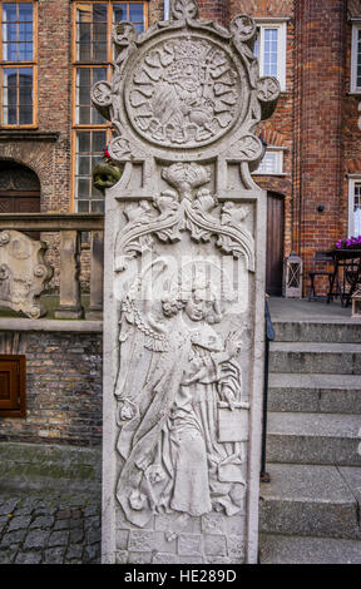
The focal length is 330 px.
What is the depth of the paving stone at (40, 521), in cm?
228.3
